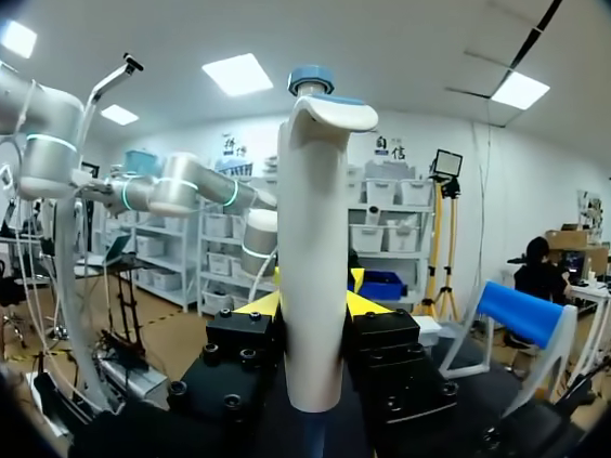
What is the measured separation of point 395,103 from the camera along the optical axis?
2228 mm

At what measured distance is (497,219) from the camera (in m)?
2.09

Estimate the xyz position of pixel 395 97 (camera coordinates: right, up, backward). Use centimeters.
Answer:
(101.1, 145.3, -211.0)

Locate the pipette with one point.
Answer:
(316, 260)

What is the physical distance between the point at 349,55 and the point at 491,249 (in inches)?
105.24

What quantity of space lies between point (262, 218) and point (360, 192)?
1.69 meters

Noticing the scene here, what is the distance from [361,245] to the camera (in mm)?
1913

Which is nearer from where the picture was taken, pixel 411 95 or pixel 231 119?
pixel 411 95

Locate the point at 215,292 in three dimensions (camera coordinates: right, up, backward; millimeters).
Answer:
(-1031, -742, -2405)

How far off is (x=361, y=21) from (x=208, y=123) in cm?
267.0

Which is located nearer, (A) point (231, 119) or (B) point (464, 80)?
(B) point (464, 80)

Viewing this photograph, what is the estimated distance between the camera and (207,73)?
177.7 cm

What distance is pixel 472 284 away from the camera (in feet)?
7.06

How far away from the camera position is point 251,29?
1258mm

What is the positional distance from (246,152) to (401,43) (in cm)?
224.7

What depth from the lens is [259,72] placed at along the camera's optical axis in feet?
6.00

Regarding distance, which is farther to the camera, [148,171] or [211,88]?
[148,171]

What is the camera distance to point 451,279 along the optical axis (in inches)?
87.70
